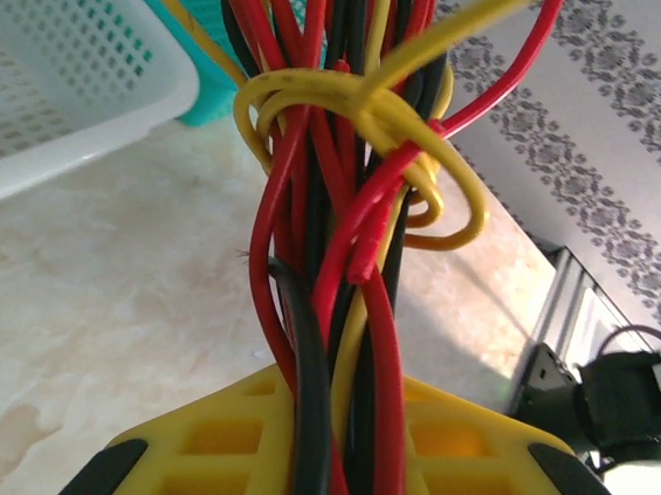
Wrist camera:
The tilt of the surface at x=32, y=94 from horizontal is 1°.
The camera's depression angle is 47°.
